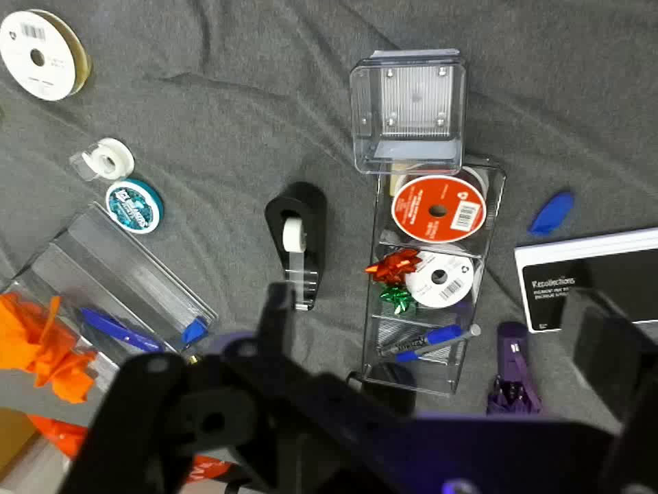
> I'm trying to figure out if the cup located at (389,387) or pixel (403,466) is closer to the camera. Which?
Pixel (403,466)
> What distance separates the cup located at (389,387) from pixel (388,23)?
47.6 cm
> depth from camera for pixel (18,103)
65.7 cm
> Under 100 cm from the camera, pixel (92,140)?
Yes
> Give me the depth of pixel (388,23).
49.9 cm
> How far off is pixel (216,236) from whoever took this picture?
69.8 cm
